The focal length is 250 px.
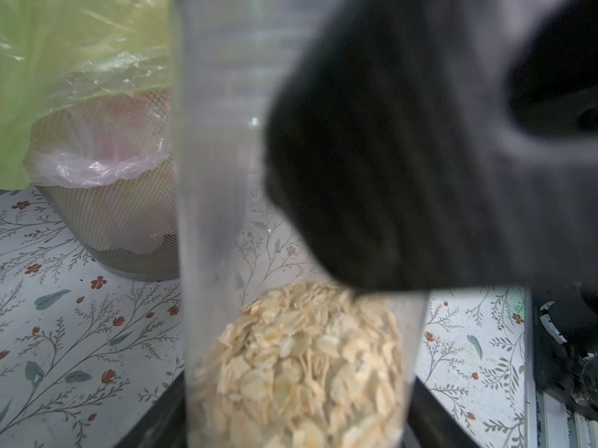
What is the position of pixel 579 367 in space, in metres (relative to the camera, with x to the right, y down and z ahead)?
(0.330, 0.159, 0.303)

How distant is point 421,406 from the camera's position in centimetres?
7.0

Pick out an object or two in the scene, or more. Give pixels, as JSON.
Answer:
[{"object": "oatmeal", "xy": [304, 369]}, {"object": "jar", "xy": [214, 194]}]

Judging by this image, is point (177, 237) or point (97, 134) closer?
point (97, 134)

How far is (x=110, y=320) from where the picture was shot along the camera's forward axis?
0.272 metres

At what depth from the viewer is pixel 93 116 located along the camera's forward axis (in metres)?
0.158

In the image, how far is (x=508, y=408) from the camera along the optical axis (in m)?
0.278

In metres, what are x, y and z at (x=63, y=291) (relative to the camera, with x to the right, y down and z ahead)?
(-0.274, 0.074, 0.285)

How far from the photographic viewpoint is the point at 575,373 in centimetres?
30.0

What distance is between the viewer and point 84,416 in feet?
0.714

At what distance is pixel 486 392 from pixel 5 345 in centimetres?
50.6

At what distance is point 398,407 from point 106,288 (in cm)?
34.6

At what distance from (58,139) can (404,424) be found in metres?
0.231

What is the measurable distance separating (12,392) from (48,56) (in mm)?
276

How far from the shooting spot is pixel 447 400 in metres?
0.274

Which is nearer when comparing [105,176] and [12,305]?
[105,176]

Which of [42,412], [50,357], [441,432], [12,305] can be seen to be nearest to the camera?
[441,432]

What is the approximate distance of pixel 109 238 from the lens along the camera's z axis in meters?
0.250
